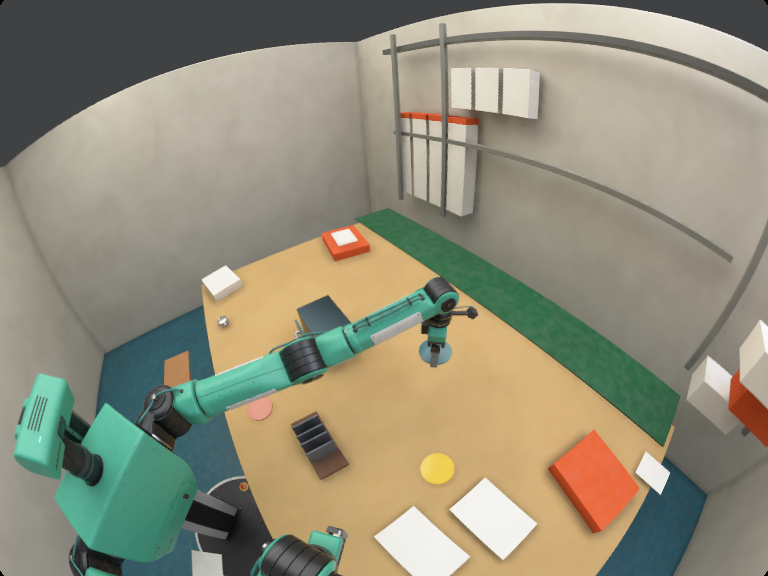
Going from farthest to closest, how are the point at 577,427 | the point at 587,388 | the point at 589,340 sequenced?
the point at 589,340
the point at 587,388
the point at 577,427

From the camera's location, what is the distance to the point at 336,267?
61.53 inches

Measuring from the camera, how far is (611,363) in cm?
89.8

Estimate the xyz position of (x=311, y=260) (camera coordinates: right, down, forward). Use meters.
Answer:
(-0.424, -0.161, 1.639)

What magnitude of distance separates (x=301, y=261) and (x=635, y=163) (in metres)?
1.849

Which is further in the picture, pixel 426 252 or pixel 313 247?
pixel 313 247

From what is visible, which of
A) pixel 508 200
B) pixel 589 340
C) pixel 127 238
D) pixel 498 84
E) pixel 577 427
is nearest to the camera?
pixel 577 427

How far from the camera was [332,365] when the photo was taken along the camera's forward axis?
653 mm

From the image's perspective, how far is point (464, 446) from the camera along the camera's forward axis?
2.497ft

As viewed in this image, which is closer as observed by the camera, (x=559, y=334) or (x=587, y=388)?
(x=587, y=388)

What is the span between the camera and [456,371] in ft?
3.242

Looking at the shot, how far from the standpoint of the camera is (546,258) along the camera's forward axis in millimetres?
1547

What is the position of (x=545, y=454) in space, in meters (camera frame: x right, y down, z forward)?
(0.503, 0.518, 0.692)

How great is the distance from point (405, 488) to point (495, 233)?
1.643 meters

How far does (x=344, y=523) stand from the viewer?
23.40 inches

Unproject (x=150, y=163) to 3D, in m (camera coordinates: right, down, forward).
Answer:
(-1.896, -1.011, 1.634)

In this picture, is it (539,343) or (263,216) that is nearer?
(539,343)

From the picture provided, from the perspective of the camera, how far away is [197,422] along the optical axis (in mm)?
539

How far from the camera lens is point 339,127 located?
245.7 centimetres

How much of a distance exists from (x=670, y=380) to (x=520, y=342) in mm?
1083

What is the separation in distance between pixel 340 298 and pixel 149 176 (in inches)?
78.66

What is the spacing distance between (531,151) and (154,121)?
269.6cm

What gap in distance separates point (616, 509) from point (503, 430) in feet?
1.562
